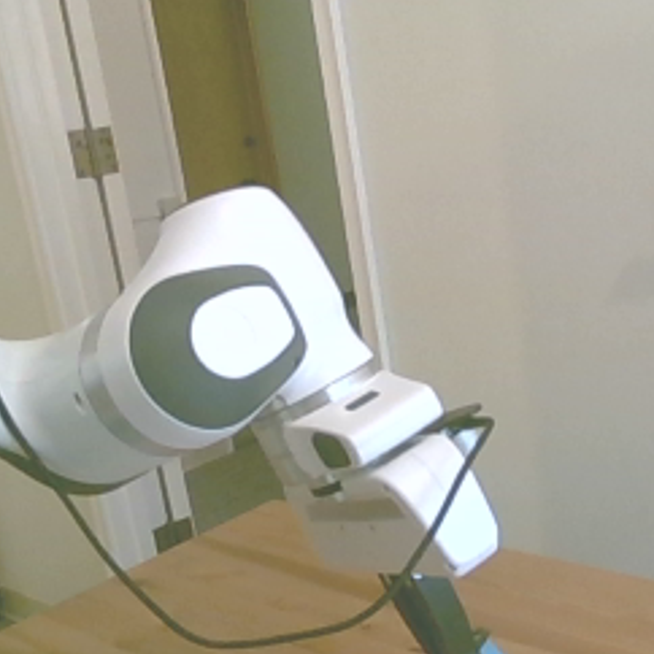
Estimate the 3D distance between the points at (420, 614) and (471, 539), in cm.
11.0
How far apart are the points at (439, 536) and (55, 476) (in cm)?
22.6
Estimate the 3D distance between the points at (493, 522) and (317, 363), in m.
0.137
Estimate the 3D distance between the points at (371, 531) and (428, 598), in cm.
5.5
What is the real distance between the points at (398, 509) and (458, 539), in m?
0.046
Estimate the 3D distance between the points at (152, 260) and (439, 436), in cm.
18.7
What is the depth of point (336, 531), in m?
0.701
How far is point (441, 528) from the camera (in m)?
0.583
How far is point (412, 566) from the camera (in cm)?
63.2
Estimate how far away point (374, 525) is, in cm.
64.7
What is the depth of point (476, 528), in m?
0.592
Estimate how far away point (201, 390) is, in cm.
54.3
